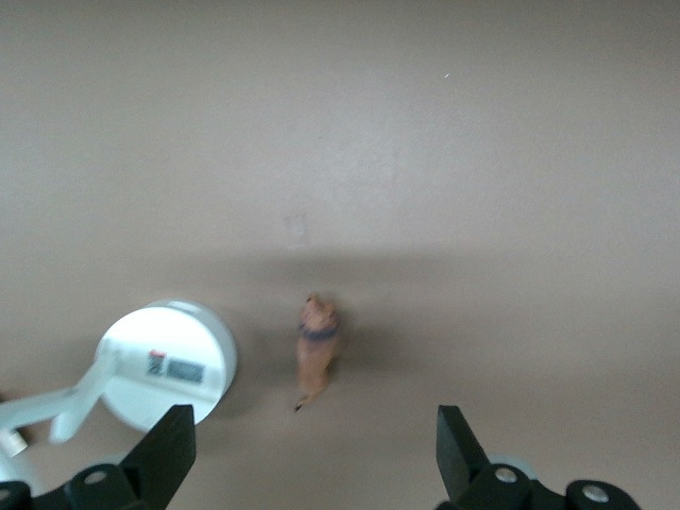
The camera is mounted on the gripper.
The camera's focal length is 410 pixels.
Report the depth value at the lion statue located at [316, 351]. 343 mm
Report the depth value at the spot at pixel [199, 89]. 373 mm
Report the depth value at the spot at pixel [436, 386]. 405 mm
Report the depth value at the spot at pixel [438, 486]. 418 mm
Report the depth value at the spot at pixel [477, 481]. 104 mm
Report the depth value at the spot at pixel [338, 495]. 423 mm
